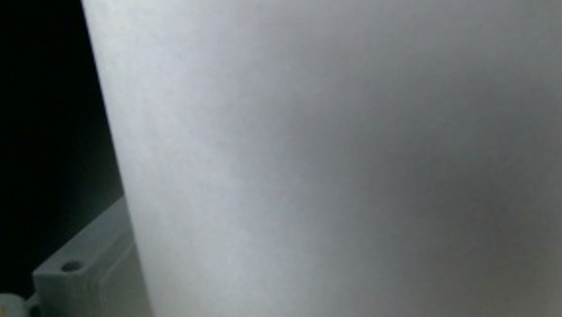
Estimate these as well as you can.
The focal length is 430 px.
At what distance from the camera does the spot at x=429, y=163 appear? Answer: Maybe 44 mm.
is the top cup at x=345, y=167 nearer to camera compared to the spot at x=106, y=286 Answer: yes
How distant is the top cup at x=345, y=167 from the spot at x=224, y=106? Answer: I'd say 15 mm.
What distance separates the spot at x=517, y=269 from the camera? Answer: 50 mm or so.
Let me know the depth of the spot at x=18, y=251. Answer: I'd say 1152 mm.
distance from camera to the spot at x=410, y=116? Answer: Estimated at 43 mm.
